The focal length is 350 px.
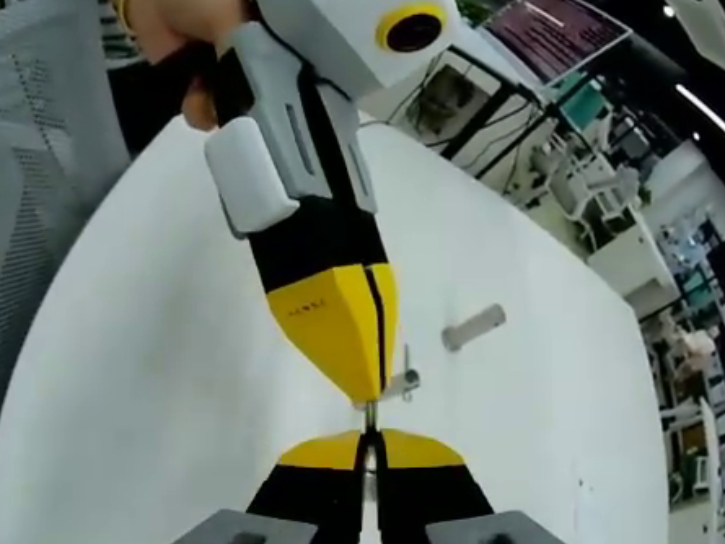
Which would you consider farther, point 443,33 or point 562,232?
point 562,232

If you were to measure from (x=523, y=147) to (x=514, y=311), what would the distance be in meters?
2.128

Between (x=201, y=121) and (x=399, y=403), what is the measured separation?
0.782 feet

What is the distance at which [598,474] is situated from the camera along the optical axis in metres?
0.351

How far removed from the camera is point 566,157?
86.44 inches

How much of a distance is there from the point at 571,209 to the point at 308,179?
7.719 ft

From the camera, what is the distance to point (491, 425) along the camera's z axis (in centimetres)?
29.7

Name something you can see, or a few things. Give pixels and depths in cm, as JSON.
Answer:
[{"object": "thin cotter pin", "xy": [372, 421], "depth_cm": 11.4}]

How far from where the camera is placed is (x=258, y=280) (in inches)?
9.94

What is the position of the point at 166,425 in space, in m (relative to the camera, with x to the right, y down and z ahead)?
(-0.117, 0.091, 0.167)

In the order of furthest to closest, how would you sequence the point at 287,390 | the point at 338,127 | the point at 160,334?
the point at 287,390 → the point at 160,334 → the point at 338,127

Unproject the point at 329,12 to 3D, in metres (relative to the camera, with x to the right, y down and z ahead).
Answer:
(-0.010, -0.083, 0.087)

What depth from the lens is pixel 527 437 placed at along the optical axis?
0.315 m

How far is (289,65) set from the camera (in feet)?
0.329

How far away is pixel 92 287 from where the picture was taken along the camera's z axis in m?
0.178

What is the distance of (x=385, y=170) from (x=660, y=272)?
359.6 cm

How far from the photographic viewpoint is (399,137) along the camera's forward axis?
49.0 centimetres

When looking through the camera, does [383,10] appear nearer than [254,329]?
Yes
